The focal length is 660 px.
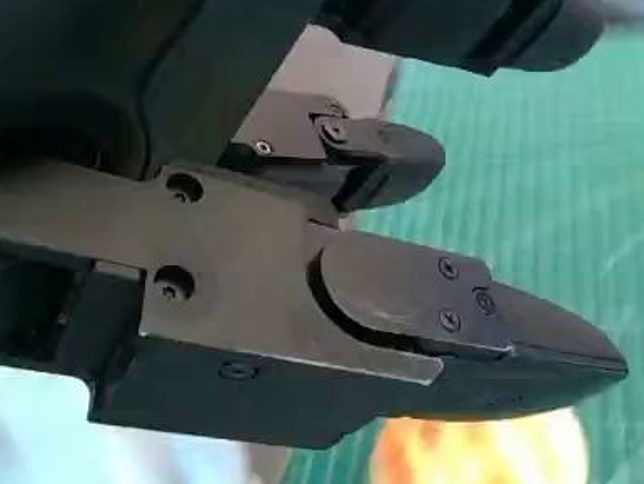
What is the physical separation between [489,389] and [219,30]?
64mm

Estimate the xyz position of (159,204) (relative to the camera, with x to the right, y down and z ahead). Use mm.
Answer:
(-18, -4, 73)

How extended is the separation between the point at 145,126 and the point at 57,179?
1.1 cm

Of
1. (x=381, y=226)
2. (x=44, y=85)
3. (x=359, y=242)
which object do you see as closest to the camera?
(x=44, y=85)

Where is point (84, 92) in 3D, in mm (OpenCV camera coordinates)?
(-23, -15, 63)

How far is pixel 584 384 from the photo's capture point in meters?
0.114

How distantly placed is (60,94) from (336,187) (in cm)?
8.6

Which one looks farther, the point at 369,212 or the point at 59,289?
the point at 369,212

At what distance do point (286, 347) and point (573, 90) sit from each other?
0.394 metres

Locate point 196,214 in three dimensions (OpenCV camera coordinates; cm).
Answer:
(-1.4, -0.3, 7.5)

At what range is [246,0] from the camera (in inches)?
2.55

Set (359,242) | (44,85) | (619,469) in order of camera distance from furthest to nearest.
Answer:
(619,469) > (359,242) > (44,85)

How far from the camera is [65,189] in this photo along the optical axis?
67mm

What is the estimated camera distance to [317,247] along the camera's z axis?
8.3 cm

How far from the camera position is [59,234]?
64 millimetres

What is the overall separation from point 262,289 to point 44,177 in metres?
0.026

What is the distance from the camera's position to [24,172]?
6.5cm

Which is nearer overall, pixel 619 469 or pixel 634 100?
pixel 619 469

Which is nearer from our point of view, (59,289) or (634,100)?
(59,289)

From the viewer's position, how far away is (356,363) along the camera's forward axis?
0.078 metres

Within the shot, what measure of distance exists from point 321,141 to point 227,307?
2.89 inches

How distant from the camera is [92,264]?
65mm

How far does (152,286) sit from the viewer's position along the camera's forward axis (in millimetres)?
68
